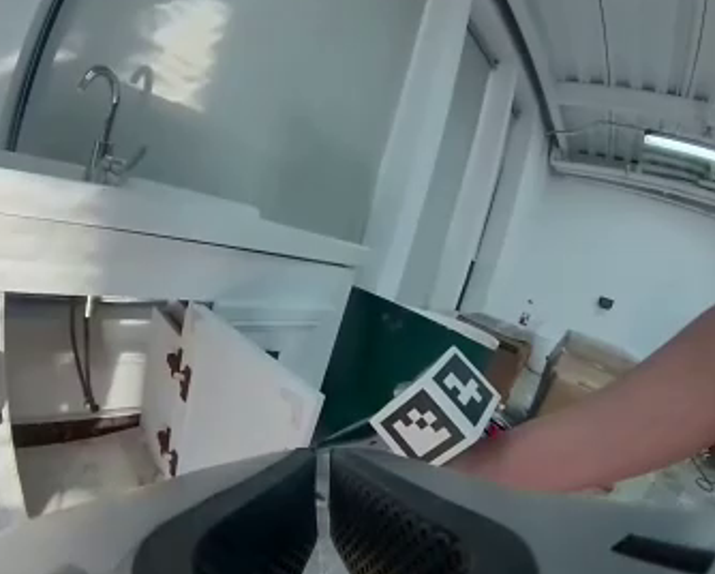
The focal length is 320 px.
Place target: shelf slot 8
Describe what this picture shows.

A tilted view over a gripper shows a white sink cabinet with an open door, a person's arm, and a cube with black and white markers next to a dark green panel or container.

Camera-to-surface at (403, 198) range? Answer in a sentence.

The surface at (403, 198) appears at a camera distance of 1.65 m.

How much farther into the scene does the surface at (568, 178) lie than the surface at (480, 103)? Answer in a sentence.

Seen from the camera, the surface at (568, 178) lies further off than the surface at (480, 103) by about 1.26 m.

Of the pipe at (84, 356) and the surface at (570, 118), which one is farther from the camera? Answer in a sentence.

For the surface at (570, 118) versus the pipe at (84, 356), the deeper object is the surface at (570, 118).

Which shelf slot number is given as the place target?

The place target is shelf slot 8.

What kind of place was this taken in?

It is an indoor room with white walls, a sink counter and a metal-looking ceiling.

what depth is the surface at (384, 116) at
Answer in a sentence.

The distance between the lens and the surface at (384, 116) is 1.59 m.

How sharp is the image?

Somewhat soft and blurry

